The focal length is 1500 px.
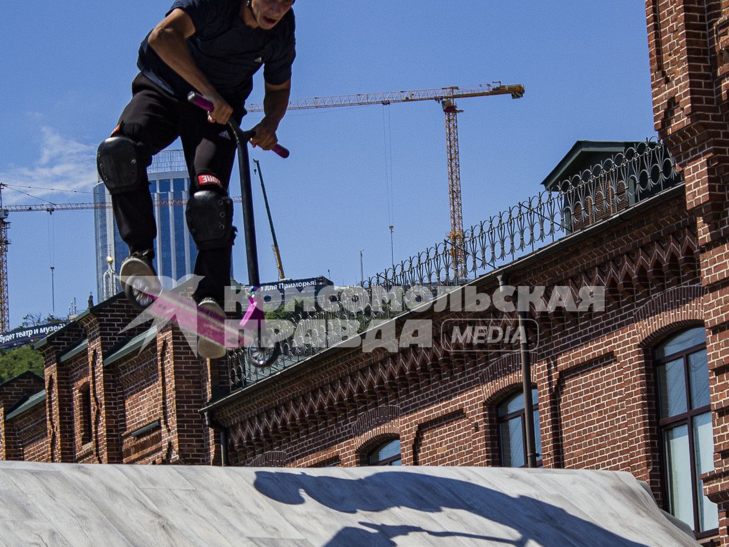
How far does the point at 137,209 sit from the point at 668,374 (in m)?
8.50

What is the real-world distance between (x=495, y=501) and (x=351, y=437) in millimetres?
12602

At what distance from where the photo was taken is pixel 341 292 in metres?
23.0

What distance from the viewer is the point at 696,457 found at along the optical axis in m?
16.3

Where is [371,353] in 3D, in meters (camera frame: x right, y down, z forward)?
(0.10, 1.16, 21.87)

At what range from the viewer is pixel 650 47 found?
15.0 meters

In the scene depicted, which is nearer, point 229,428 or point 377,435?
point 377,435

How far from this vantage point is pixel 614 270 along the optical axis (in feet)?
56.4

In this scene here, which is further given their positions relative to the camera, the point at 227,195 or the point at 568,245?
the point at 568,245

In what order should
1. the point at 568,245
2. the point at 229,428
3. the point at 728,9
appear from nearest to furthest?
1. the point at 728,9
2. the point at 568,245
3. the point at 229,428

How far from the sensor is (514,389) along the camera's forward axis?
19.4m

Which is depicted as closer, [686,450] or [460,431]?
[686,450]

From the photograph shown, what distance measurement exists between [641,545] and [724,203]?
16.7 feet

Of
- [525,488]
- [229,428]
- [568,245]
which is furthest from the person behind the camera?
[229,428]

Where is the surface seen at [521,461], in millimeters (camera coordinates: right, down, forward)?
(2011, 2411, 19228)

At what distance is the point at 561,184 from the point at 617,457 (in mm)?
3338

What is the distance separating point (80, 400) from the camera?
104 ft

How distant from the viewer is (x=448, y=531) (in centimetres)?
954

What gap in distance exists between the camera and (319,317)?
936 inches

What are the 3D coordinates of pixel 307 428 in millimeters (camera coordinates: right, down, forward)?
(-913, 2476, 24027)

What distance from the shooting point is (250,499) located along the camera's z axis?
9.40m

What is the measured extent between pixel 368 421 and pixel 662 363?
21.3 ft

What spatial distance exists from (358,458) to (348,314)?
221 centimetres
